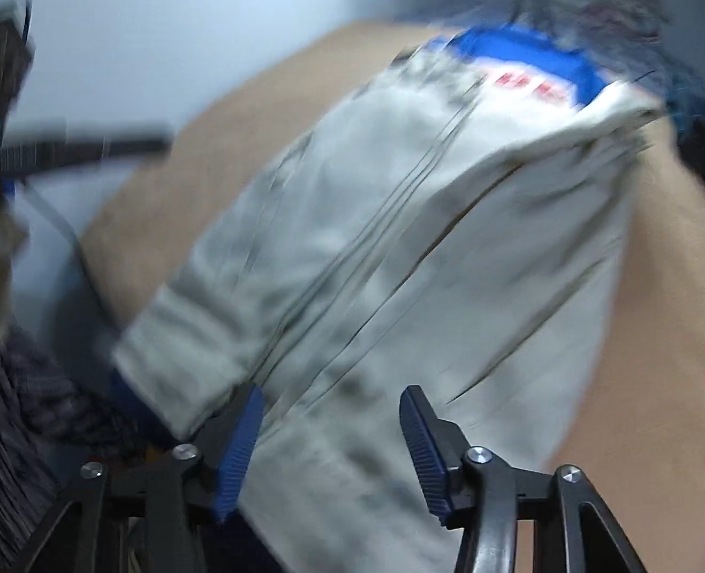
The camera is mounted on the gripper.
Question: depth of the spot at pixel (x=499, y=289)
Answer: Approx. 183 mm

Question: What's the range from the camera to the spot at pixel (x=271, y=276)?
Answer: Approx. 225 mm

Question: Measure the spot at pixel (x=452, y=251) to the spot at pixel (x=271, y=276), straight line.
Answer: Approx. 122 mm

